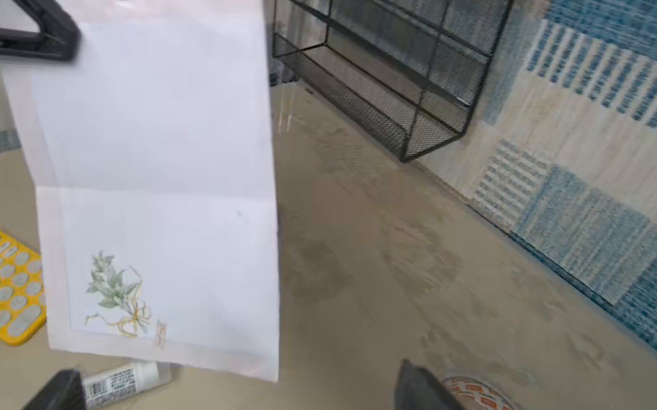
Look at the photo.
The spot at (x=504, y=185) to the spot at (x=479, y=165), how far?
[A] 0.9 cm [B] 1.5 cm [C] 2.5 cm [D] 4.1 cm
[D] 4.1 cm

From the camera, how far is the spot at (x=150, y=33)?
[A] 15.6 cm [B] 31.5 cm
[A] 15.6 cm

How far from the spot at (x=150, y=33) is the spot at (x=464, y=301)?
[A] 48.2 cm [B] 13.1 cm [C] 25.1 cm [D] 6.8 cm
[A] 48.2 cm

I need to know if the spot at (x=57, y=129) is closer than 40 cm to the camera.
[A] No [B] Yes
[B] Yes

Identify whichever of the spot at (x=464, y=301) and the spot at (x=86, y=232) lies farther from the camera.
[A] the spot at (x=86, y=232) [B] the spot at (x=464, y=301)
[B] the spot at (x=464, y=301)

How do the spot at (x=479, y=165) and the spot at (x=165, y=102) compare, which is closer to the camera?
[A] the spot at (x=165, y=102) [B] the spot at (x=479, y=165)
[A] the spot at (x=165, y=102)

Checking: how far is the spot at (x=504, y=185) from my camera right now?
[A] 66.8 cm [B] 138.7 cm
[A] 66.8 cm

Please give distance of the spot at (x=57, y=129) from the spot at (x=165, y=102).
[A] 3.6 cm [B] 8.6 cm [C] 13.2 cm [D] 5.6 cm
[D] 5.6 cm

